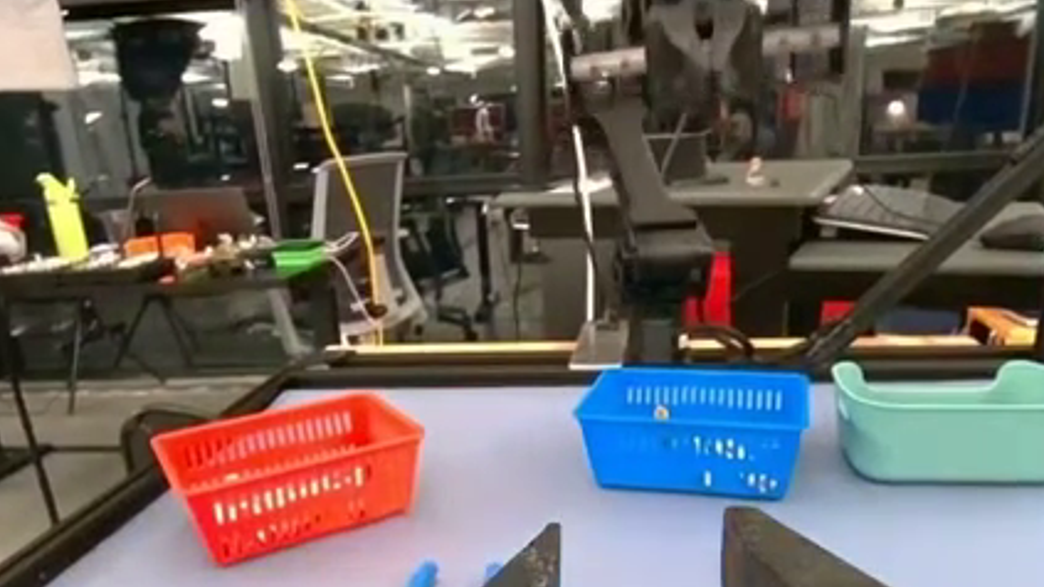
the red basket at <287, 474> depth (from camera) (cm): 48
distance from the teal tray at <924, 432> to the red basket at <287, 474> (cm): 39
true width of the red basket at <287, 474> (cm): 14
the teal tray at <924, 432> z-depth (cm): 50
